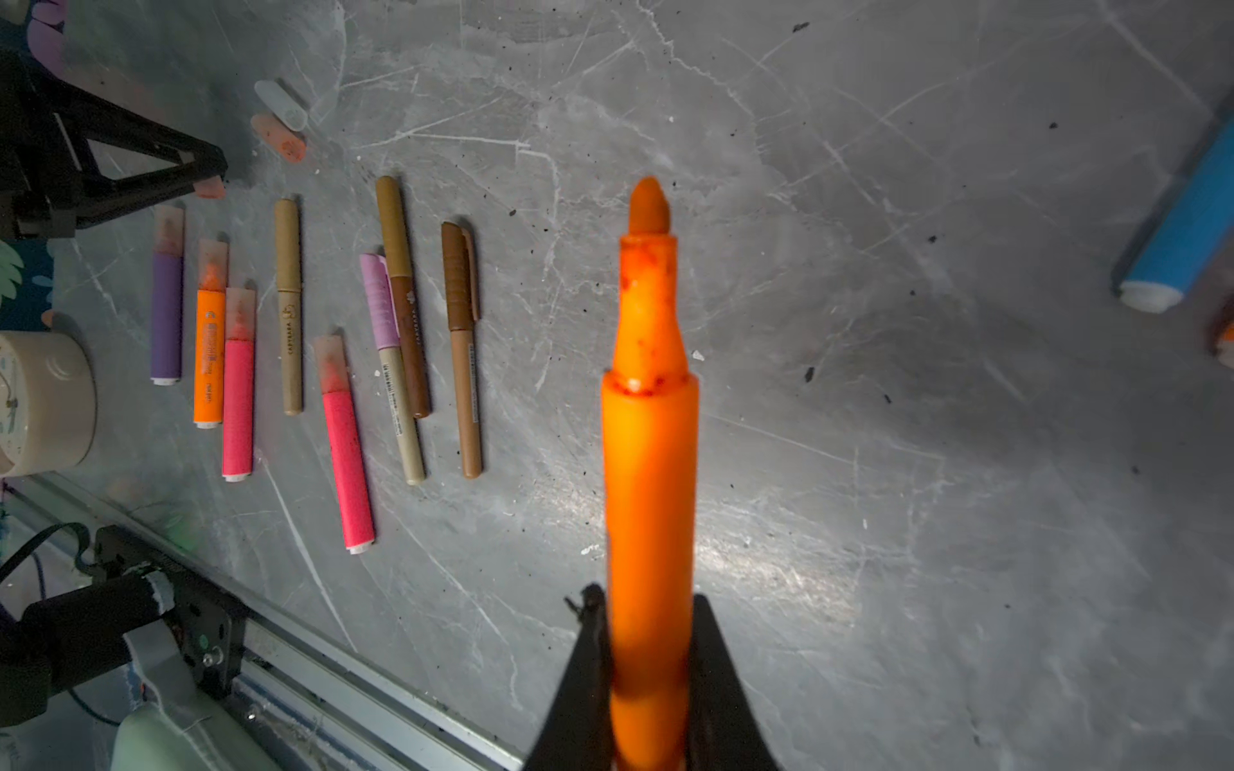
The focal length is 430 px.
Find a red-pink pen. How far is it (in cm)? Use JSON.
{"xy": [328, 346], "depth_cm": 28.2}
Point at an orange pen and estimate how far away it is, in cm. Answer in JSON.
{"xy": [648, 389], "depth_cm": 6.2}
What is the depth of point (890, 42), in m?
0.179
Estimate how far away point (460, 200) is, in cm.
25.4
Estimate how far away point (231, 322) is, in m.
0.311
